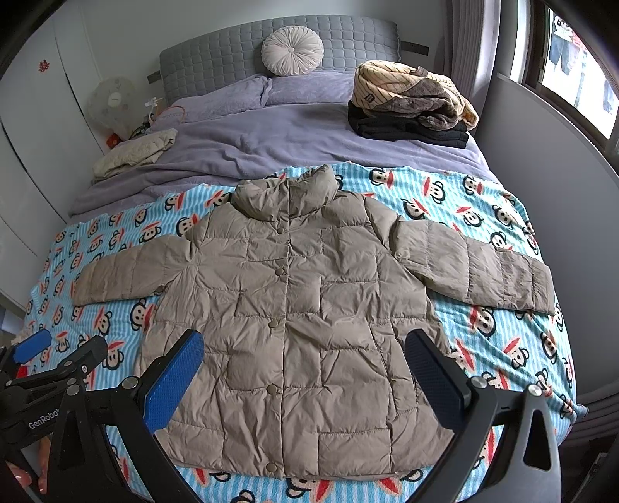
nearer the camera? the taupe quilted puffer jacket @ <293, 309> or point <172, 103>
=> the taupe quilted puffer jacket @ <293, 309>
nearer the camera? point <190, 205> or the blue monkey-print blanket @ <499, 321>
=> the blue monkey-print blanket @ <499, 321>
nearer the camera? point <290, 75> or point <277, 253>
=> point <277, 253>
How much distance separates the camera from point <382, 266>, in inches?
=> approximately 16.2 in
Looking at this photo, what's the depth of point <460, 296>, in inches?
=> approximately 14.6 in
So is point <113, 361> further from the camera than 30 in, would you say? Answer yes or no.
=> no
